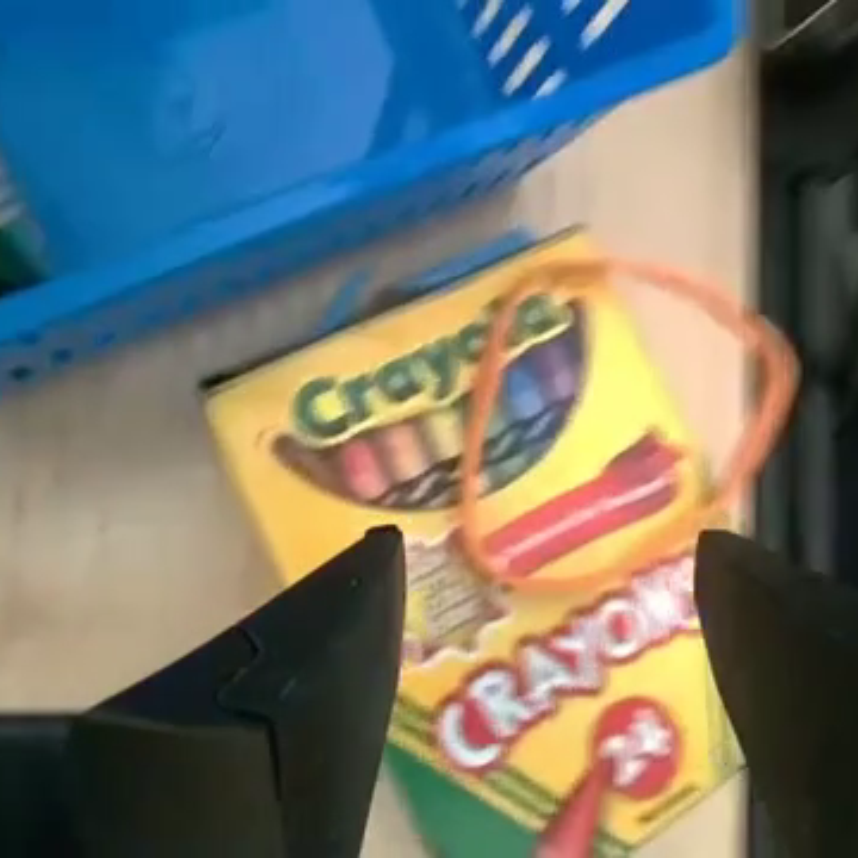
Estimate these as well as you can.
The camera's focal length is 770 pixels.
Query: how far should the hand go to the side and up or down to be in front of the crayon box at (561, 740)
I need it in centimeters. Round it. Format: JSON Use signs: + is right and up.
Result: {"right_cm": 0, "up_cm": -3}
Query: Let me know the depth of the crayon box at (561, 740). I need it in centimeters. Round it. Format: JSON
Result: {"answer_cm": 12}
